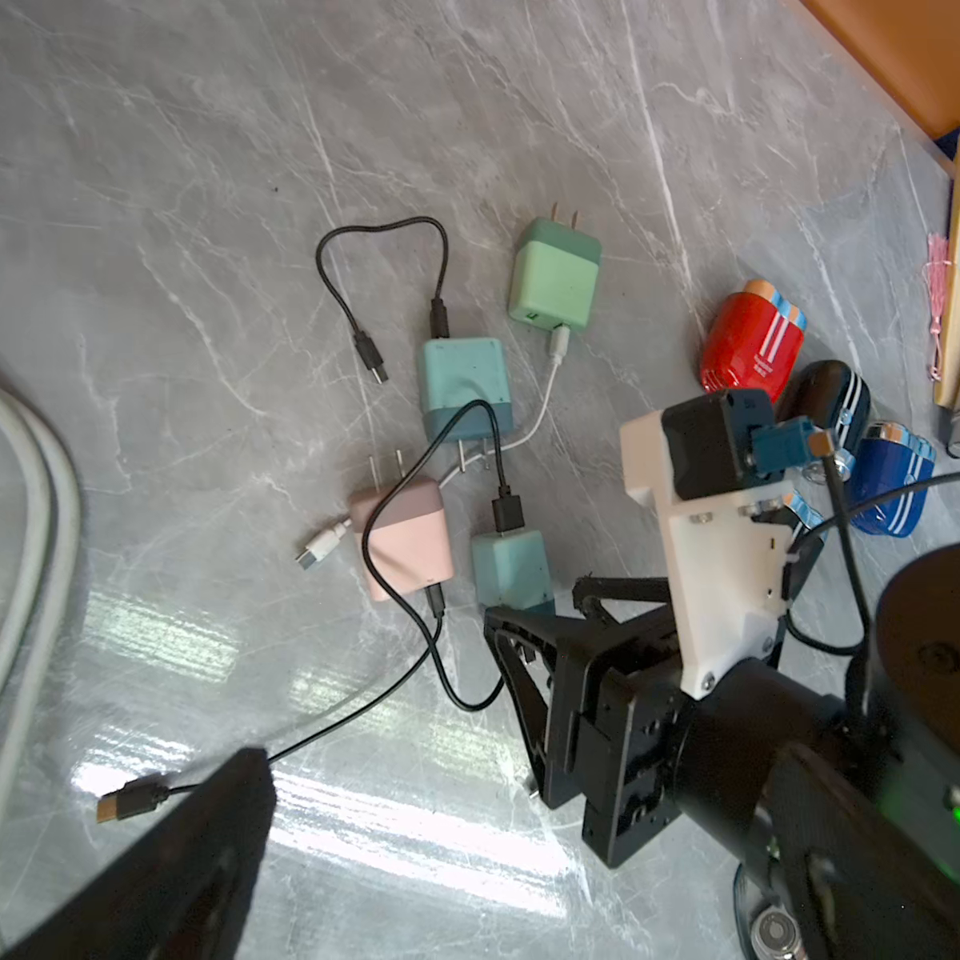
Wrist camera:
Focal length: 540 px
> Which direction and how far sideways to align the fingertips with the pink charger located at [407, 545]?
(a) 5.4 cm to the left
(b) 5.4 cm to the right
a
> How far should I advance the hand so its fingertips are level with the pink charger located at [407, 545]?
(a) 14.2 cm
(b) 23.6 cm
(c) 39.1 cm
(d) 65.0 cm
a
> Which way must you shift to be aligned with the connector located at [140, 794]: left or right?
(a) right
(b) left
b
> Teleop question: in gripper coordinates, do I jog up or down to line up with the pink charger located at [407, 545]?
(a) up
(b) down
b
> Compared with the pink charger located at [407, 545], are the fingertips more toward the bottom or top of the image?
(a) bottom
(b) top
a
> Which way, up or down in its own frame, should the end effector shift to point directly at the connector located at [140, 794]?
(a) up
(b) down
b
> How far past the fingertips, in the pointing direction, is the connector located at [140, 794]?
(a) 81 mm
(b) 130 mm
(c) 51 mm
a
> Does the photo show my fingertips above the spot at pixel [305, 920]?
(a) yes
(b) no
a
